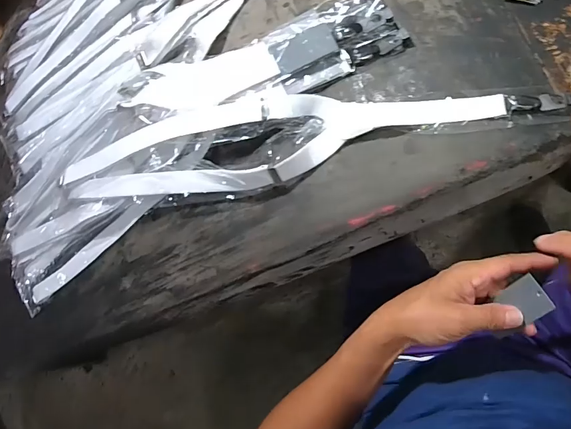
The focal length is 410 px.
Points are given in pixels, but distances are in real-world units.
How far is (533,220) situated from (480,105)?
2.821 ft

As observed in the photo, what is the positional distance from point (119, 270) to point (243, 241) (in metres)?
0.197

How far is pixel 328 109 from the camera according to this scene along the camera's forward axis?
448 millimetres

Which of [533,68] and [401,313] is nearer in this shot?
[401,313]

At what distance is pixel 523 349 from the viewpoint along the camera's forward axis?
37.9 centimetres

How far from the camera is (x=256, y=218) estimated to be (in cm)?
46.9

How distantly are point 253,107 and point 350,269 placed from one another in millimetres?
764

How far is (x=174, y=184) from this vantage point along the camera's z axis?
1.588 feet

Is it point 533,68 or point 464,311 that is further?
point 533,68

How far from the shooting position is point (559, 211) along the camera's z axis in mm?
1006

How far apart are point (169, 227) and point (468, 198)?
361mm

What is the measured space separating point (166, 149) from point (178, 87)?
0.085 m

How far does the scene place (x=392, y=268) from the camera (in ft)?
3.729

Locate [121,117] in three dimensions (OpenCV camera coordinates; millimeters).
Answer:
(-227, -123, 509)

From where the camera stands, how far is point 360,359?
0.337m

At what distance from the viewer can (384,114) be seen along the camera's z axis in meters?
0.426

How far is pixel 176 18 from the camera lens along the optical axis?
543 mm

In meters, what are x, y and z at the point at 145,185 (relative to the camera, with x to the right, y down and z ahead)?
(-0.179, -0.034, 0.495)

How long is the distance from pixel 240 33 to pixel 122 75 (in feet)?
0.645

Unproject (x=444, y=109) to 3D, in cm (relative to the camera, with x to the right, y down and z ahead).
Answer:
(16.9, -11.3, 40.4)
